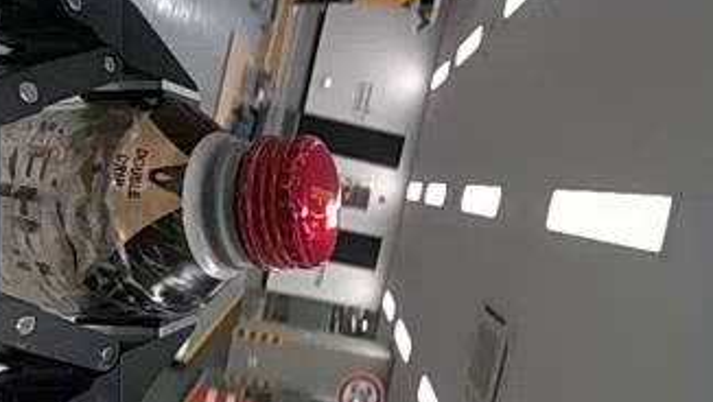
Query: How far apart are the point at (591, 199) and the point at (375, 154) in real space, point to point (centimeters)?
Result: 727 centimeters
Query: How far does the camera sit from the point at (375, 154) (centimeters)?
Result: 997 centimeters
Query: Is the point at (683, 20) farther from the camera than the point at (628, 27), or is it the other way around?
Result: The point at (628, 27)
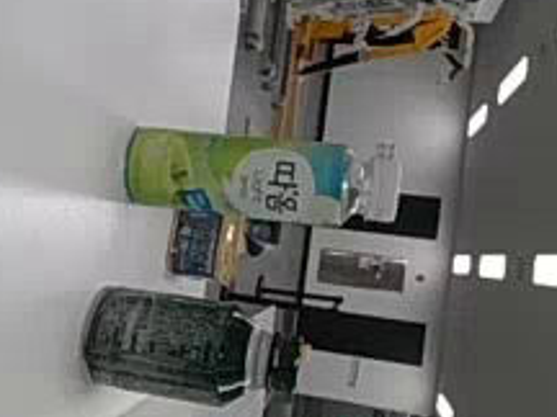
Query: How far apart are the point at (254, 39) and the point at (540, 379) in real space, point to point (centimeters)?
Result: 383 centimeters
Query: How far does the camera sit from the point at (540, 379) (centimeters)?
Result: 503 centimeters
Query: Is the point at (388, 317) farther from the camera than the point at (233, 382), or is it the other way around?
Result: The point at (388, 317)
